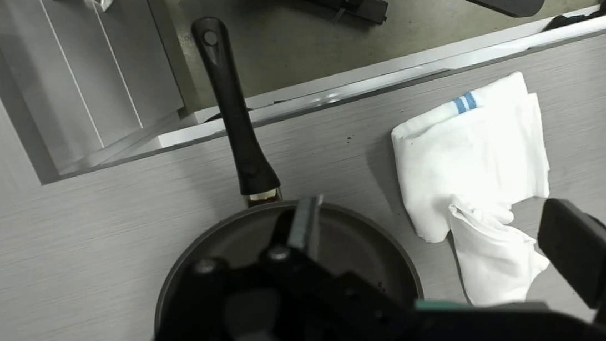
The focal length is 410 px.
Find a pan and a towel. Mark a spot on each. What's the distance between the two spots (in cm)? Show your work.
Pan: at (359, 248), depth ~ 52.9 cm
Towel: at (470, 148), depth ~ 50.4 cm
Offset across the image ~ 18.8 cm
Depth offset = 52.9 - 50.4 = 2.5 cm
Total distance = sqrt(offset across the image**2 + depth offset**2) = sqrt(18.8**2 + 2.5**2) = 19.0 cm
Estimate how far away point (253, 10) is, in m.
1.315
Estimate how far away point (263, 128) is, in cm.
48.3
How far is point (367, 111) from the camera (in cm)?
49.5
